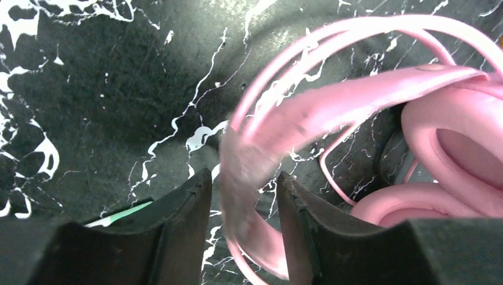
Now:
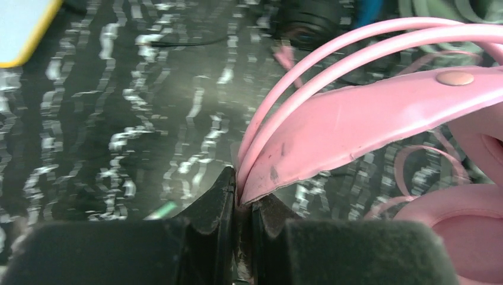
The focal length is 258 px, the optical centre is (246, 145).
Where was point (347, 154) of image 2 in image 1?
moved
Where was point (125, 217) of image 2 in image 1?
[33, 215]
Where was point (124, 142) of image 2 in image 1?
[41, 27]
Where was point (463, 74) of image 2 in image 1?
moved
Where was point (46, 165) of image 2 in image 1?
out of view
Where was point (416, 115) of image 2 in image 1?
moved
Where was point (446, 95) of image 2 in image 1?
moved
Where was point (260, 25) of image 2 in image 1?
out of view
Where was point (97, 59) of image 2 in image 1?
out of view
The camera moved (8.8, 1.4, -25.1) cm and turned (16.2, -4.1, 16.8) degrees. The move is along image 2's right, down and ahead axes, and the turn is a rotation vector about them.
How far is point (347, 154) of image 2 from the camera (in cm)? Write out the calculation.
Same point in image 1: it moved, so can't triangulate
Depth ≈ 9.0 cm
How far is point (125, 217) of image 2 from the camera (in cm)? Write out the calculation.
Same point in image 1: (33, 215)
Lens distortion: small
With the camera's turn undone = (33, 215) rotated by (-16.2, 4.1, -16.8) degrees = (74, 361)
Shift in y = 361 - 217 = 144 px
Pixels from centre = 361 - 145 = 216 px
Depth = (focal length × move down - pixels from centre × move ahead) / shift = (258 × 1.4 - 216 × (-25.1)) / 144 = (361.2 - (-5421.6)) / 144 = 5782.8 / 144 = 40.2 cm
